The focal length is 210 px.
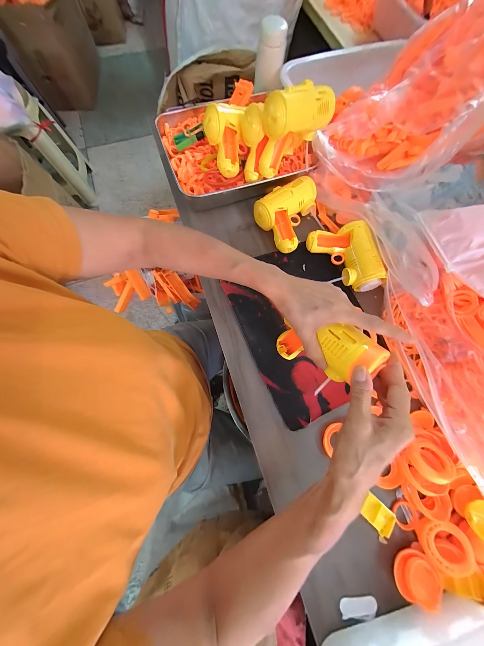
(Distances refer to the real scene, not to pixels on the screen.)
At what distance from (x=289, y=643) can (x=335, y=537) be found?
379 mm

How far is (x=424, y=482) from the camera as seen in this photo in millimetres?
306

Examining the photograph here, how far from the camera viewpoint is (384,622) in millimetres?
273

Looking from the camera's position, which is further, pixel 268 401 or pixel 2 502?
pixel 268 401

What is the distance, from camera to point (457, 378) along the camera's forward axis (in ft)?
1.066

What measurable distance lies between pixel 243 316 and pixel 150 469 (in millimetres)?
258

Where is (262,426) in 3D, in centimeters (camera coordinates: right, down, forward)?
(3.5, 17.3, 35.3)

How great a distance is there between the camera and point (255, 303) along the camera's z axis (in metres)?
0.407

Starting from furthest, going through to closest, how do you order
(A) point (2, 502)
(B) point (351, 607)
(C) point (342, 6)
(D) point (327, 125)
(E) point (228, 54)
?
(C) point (342, 6) → (E) point (228, 54) → (D) point (327, 125) → (B) point (351, 607) → (A) point (2, 502)

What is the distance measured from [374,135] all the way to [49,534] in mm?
638

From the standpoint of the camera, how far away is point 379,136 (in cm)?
37.7

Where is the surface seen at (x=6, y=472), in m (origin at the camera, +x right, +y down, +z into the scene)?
(-0.134, 0.085, 0.120)

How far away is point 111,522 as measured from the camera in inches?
6.63

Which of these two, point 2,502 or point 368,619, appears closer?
point 2,502

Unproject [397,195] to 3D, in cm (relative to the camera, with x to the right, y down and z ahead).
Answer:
(30.0, -24.6, 40.6)

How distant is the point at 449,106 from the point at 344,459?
0.587 m

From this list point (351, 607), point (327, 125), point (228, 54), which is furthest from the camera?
point (228, 54)

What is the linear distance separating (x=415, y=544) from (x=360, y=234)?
497 mm

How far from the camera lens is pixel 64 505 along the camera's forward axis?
0.464ft

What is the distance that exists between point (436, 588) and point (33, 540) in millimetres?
465

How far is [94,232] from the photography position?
0.230 metres

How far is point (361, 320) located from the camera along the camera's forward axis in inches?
9.40
